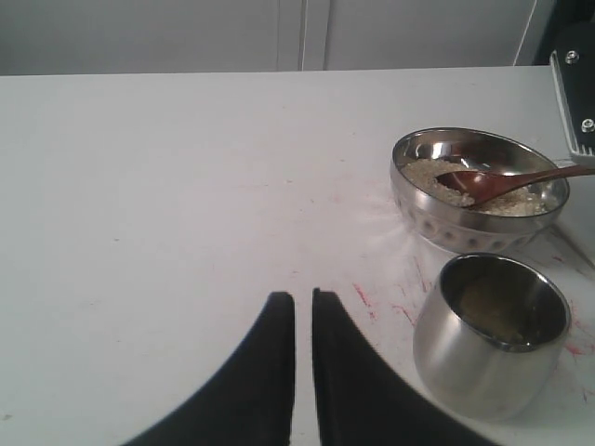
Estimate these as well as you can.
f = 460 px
How far does the camera sit from point (217, 98)? Tell me briefly. Close to 672 millimetres.
How far does the camera sit from point (114, 308)? Tell me briefly. Close to 386 millimetres.
How far does the camera sit from point (138, 332)? Tell me briefly. Close to 371 millimetres.
How far does the camera sit from point (178, 206)? Tell me briefly. Close to 480 millimetres.
How far does the camera sit from point (97, 298)? Tell me briefly. Close to 393 millimetres.
How far does the camera sit from point (165, 207)? Tell me briefly. Close to 479 millimetres.
